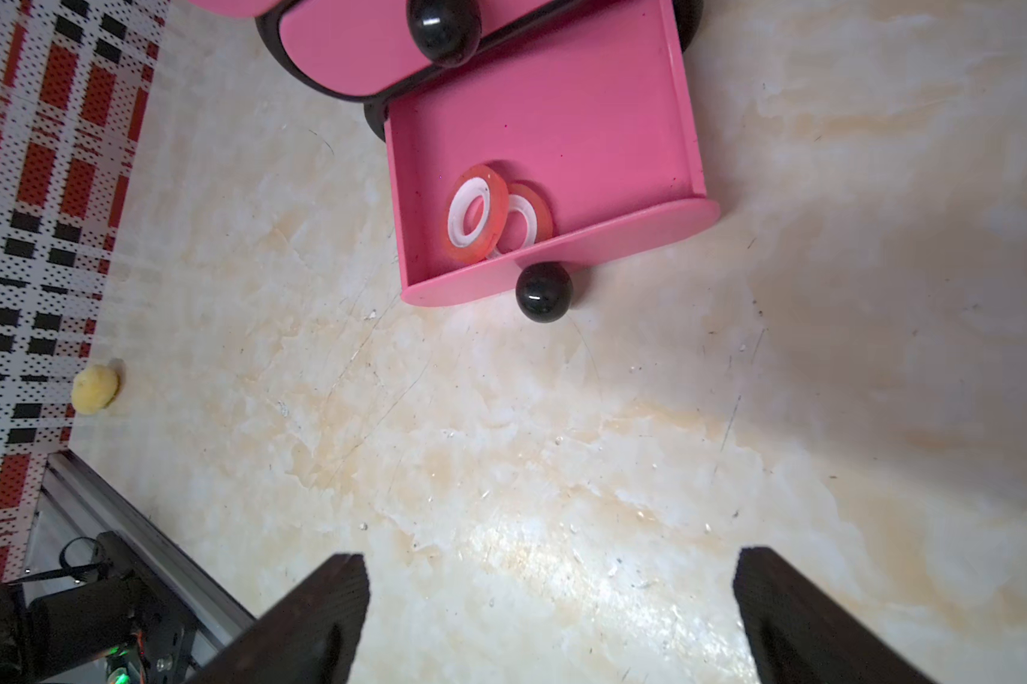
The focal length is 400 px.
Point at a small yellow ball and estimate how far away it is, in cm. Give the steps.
Location: (94, 387)
Endpoints: (95, 365), (95, 412)
Apparent span = 412 − 365 = 47 px
Actual span ≈ 5.3 cm
Distance from the camera = focal length × actual span ÷ apparent span = 400 × 5.3 ÷ 47 = 45.1 cm
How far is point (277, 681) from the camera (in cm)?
7.1
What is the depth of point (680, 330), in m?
0.209
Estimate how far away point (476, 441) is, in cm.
25.5
